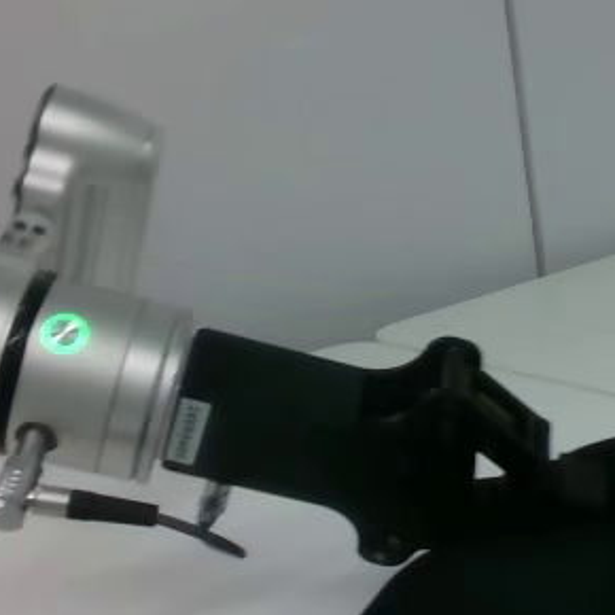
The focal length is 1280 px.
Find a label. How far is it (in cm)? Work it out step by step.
Location: (189, 425)
Opposite edges: (179, 463), (196, 401)
Size in pixels = √((196 - 179)² + (463 - 401)²) = 64 px
Real size ≈ 2.0 cm
Distance = focal length × real size / size in pixels = 1280 × 2.0 / 64 = 40.0 cm
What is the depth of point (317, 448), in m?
0.40
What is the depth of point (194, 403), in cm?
39.6
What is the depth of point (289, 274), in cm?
89.4
